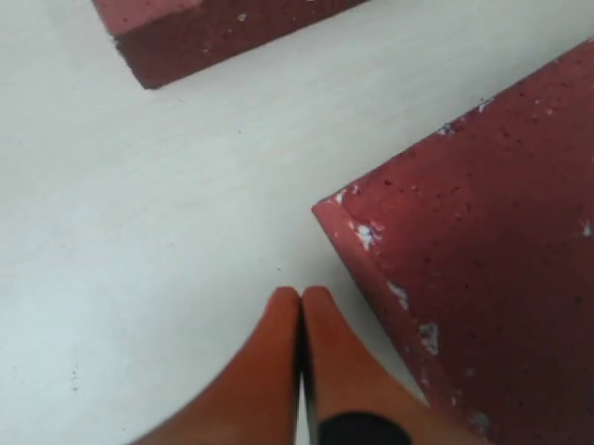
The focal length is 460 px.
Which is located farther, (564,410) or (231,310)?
(231,310)

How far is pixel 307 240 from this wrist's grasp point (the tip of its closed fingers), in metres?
0.06

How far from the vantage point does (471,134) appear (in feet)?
0.41

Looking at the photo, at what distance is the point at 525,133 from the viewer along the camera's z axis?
126mm

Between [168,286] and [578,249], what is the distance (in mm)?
131

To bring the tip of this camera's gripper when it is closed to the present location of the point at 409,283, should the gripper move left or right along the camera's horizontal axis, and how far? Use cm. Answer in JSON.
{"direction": "right", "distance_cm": 2.7}

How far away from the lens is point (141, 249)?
6.62 inches

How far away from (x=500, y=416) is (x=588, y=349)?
30 millimetres

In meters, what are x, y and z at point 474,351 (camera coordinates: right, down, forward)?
(0.044, 0.037, 0.113)

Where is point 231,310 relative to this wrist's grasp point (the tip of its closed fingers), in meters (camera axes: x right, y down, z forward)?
(-0.025, 0.008, 0.049)

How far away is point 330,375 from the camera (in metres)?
0.08

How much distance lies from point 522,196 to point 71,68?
0.16m

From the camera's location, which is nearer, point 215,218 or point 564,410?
point 564,410

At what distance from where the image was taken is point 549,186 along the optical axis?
0.12 m

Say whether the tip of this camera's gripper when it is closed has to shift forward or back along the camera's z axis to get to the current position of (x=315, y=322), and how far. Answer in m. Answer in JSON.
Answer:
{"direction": "back", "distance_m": 0.025}

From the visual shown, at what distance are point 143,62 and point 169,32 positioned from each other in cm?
1.6

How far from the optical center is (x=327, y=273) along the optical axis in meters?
0.17

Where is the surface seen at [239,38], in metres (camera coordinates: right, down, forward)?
(-0.020, -0.059, 0.167)

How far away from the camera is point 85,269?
16.5 cm

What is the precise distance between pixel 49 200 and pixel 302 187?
0.303 ft

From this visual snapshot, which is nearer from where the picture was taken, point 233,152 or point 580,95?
point 580,95

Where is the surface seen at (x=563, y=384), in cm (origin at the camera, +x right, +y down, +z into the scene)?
(6.7, 4.5, 11.5)

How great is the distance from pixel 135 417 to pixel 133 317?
0.112 feet

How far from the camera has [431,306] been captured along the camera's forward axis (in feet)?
0.37

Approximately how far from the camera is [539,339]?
0.12 m
